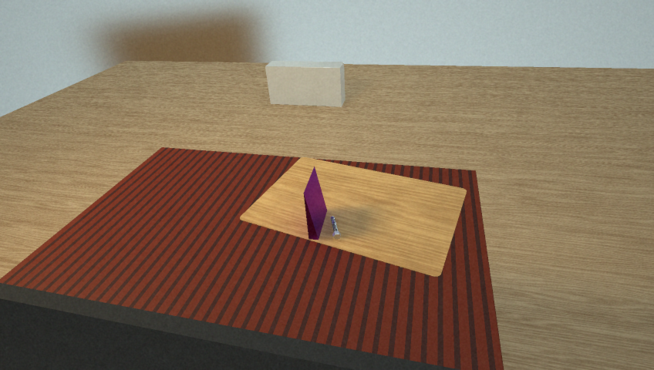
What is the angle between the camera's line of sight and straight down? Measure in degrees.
56°
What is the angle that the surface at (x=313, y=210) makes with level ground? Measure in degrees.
80°
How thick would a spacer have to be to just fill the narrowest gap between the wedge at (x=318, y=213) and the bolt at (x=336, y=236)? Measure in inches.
0.8 inches
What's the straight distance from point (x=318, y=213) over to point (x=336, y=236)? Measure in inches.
3.1 inches
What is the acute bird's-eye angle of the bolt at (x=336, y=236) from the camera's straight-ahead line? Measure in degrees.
6°
